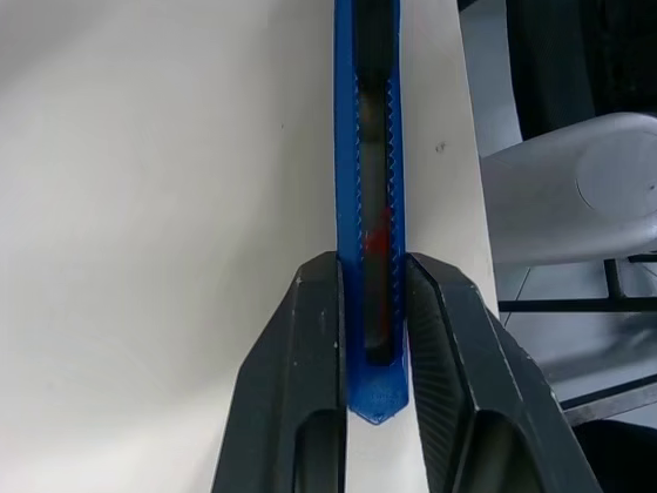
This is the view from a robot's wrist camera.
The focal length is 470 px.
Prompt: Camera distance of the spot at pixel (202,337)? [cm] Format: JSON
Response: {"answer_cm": 10.2}

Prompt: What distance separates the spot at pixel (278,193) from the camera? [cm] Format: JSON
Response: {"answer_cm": 10.7}

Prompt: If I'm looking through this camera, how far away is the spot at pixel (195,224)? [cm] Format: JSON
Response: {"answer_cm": 10.4}

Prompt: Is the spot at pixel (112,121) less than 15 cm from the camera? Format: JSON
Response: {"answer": true}

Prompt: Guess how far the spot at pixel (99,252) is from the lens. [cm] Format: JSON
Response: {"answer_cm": 10.1}

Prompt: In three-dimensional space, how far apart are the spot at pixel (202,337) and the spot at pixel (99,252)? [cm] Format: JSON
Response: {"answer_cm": 2.9}

